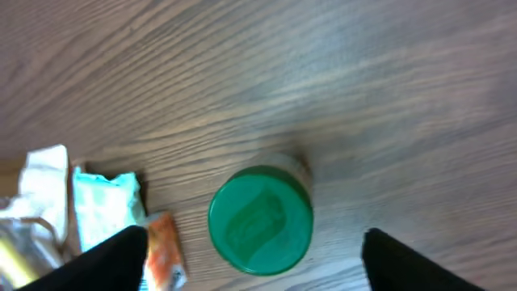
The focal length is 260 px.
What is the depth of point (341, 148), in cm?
22.4
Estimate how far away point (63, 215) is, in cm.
28.8
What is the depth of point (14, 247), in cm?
26.4
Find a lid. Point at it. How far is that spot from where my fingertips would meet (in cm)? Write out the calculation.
Where the fingertips would meet: at (255, 240), depth ≈ 9.5 cm
Lid: at (260, 220), depth ≈ 13.5 cm
Forward = object depth - fingertip depth = 13.5 - 9.5 = 4.0 cm
Right of the fingertips ≈ 0.2 cm
Down from the fingertips ≈ 0.4 cm
Distance = √(forward² + right² + down²) = √(4.0² + 0.2² + 0.4²) = 4.0 cm
